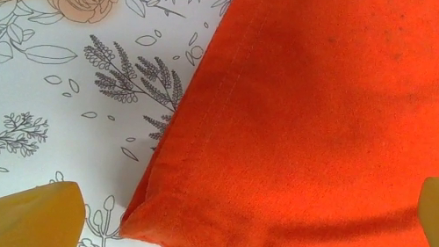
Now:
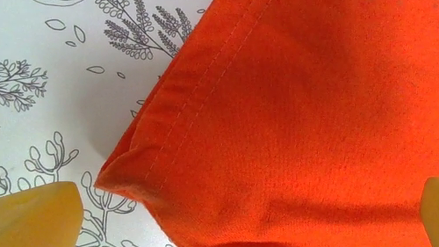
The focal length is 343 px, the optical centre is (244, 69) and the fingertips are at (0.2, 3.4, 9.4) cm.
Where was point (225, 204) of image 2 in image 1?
[231, 236]
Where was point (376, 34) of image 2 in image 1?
[341, 72]
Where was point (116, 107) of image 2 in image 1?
[109, 146]
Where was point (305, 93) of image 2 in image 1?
[287, 130]
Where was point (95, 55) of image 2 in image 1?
[88, 103]
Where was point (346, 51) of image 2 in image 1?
[317, 90]
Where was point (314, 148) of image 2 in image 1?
[302, 177]
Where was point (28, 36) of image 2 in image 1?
[30, 91]
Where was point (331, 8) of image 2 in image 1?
[299, 55]
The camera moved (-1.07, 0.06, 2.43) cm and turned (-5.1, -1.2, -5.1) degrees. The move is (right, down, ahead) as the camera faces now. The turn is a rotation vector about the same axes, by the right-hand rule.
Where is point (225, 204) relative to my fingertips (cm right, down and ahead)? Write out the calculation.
In image 1: (231, 236)
Lens distortion: small
With the camera's turn undone = (231, 236) rotated by (5.1, 1.2, 5.1) degrees = (226, 198)
Parallax in y = 198 − 204 = -6 px, too small to triangulate
Depth by eye ≈ 12.6 cm
Right of the camera = (x − centre x) × depth ÷ focal length = (225 − 244) × 12.6 ÷ 343 = -0.7 cm
Down from the camera = (y − centre y) × depth ÷ focal length = (204 − 69) × 12.6 ÷ 343 = 5.0 cm
From the fingertips = (right, down, depth) − fingertips = (-0.7, 5.0, 12.6) − (0.2, 3.4, 9.4) = (-0.9, 1.6, 3.2) cm
Between the fingers? no
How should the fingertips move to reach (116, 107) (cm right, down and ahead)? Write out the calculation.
In image 1: (109, 146)
Lens distortion: small
With the camera's turn undone = (109, 146) rotated by (5.1, 1.2, 5.1) degrees = (114, 102)
Parallax in y = 102 − 107 = -5 px, too small to triangulate
Depth by eye ≈ 12.5 cm
Right of the camera = (x − centre x) × depth ÷ focal length = (116 − 244) × 12.5 ÷ 343 = -4.7 cm
Down from the camera = (y − centre y) × depth ÷ focal length = (107 − 69) × 12.5 ÷ 343 = 1.4 cm
From the fingertips = (right, down, depth) − fingertips = (-4.7, 1.4, 12.5) − (0.2, 3.4, 9.4) = (-4.9, -2.0, 3.1) cm
Between the fingers? no
